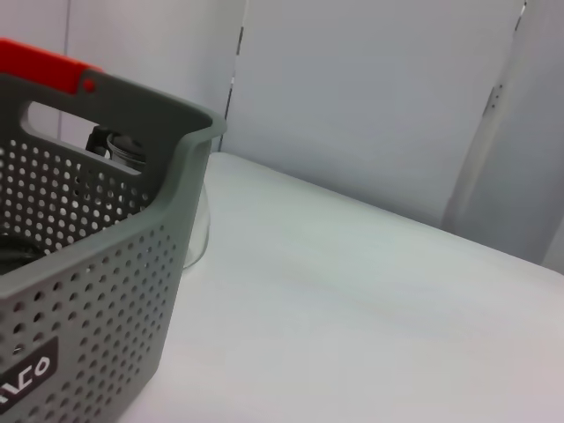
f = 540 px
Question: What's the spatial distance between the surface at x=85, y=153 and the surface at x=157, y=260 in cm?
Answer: roughly 14.1 cm

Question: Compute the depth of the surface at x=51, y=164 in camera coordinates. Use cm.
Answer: roughly 41.4 cm

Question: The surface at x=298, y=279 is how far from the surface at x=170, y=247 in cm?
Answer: roughly 26.8 cm

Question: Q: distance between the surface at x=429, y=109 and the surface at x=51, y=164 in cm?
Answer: roughly 58.8 cm

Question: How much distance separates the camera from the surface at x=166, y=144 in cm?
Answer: roughly 37.1 cm

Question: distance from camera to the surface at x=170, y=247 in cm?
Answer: roughly 32.3 cm

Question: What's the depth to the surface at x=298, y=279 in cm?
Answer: roughly 57.2 cm

